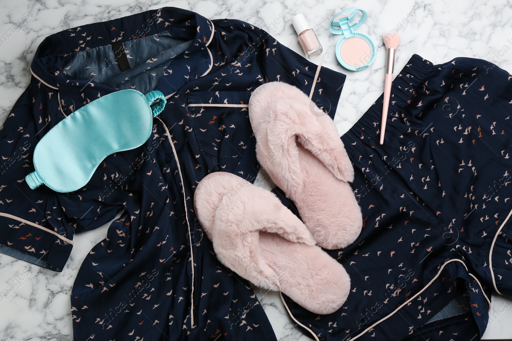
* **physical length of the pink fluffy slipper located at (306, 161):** 24.3 cm
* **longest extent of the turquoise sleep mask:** 21.6 cm
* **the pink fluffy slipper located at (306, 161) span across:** 10.7 cm
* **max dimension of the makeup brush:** 16.2 cm
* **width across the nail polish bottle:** 2.6 cm
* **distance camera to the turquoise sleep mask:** 57.7 cm
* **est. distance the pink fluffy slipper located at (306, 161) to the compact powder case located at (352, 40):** 20.9 cm
